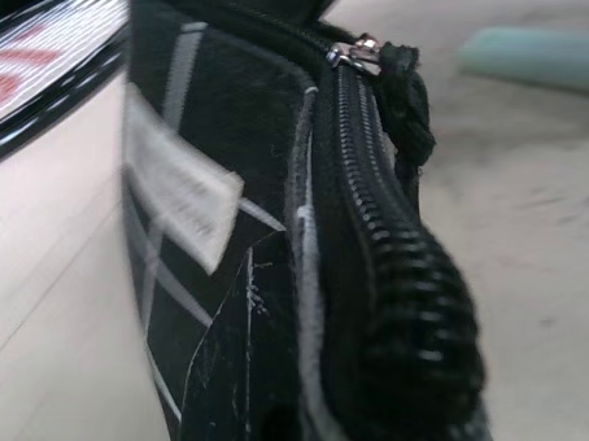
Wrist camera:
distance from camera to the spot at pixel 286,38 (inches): 3.9
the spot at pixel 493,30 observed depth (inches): 9.8
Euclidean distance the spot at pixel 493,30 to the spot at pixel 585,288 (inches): 5.8
